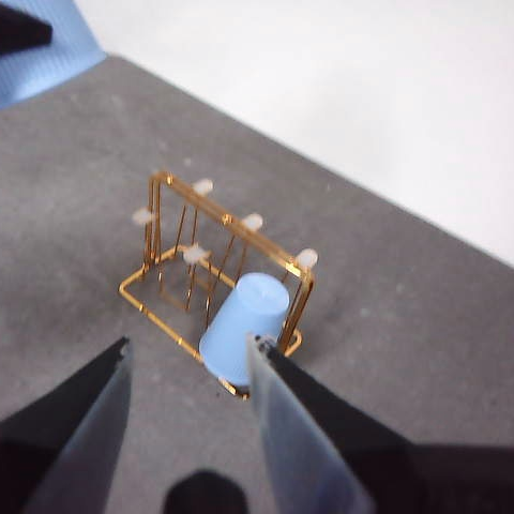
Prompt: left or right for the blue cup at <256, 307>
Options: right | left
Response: right

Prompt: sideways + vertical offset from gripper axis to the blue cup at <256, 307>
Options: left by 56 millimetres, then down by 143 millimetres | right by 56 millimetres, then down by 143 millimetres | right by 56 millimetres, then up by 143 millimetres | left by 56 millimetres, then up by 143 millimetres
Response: right by 56 millimetres, then down by 143 millimetres

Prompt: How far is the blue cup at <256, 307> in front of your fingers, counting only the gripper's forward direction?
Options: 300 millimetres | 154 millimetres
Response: 300 millimetres

